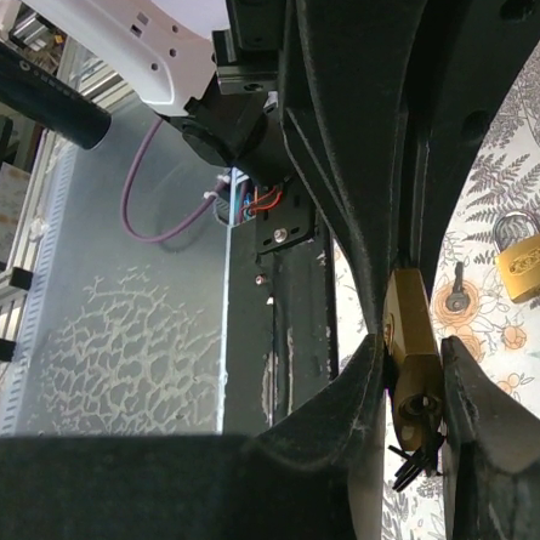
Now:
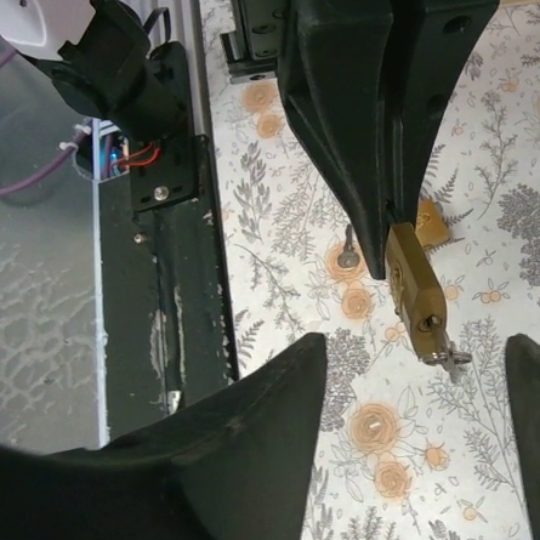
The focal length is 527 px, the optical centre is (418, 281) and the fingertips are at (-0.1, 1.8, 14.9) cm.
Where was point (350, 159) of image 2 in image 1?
[355, 190]
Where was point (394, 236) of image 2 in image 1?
[395, 286]
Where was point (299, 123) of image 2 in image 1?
[298, 145]
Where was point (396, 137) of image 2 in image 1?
[419, 164]
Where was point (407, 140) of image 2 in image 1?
[433, 168]
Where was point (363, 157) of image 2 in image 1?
[375, 189]
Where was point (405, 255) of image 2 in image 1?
[401, 308]
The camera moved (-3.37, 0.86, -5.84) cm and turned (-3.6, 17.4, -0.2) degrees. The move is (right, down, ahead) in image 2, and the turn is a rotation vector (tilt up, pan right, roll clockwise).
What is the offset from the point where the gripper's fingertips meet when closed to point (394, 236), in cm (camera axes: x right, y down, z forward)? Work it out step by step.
Match in image 1: (395, 286)
Lens distortion: small
With the camera's turn undone = (395, 286) rotated by (3.6, -17.4, 0.2) degrees = (227, 251)
Shift in x = 227 - 394 = -167 px
Pixels from centre = 227 - 418 = -191 px
Depth = (focal length * move right - pixels from centre * move ahead) / shift = (527 * (-3.37) - (-191) * (-5.84)) / (-167) = (-1775.99 - 1115.44) / (-167) = -2891.43 / (-167) = 17.3 cm
Right of the camera = (x - centre x) * depth / focal length = (394 - 418) * 17.3 / 527 = -0.8 cm
Down from the camera = (y - centre y) * depth / focal length = (236 - 281) * 17.3 / 527 = -1.5 cm
From the fingertips = (right, down, depth) - fingertips = (-0.8, -1.5, 17.3) - (-0.1, 1.8, 14.9) = (-0.7, -3.3, 2.4) cm
Between the fingers? no
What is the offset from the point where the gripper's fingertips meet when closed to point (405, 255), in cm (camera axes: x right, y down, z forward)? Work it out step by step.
Match in image 1: (401, 308)
Lens distortion: small
With the camera's turn undone = (401, 308) rotated by (3.6, -17.4, 0.2) degrees = (234, 275)
Shift in x = 234 - 405 = -171 px
Pixels from centre = 234 - 418 = -184 px
Depth = (focal length * move right - pixels from centre * move ahead) / shift = (527 * (-3.37) - (-184) * (-5.84)) / (-171) = (-1775.99 - 1074.56) / (-171) = -2850.55 / (-171) = 16.7 cm
Right of the camera = (x - centre x) * depth / focal length = (405 - 418) * 16.7 / 527 = -0.4 cm
Down from the camera = (y - centre y) * depth / focal length = (255 - 281) * 16.7 / 527 = -0.8 cm
From the fingertips = (right, down, depth) - fingertips = (-0.4, -0.8, 16.7) - (-0.1, 1.8, 14.9) = (-0.3, -2.6, 1.8) cm
Between the fingers? no
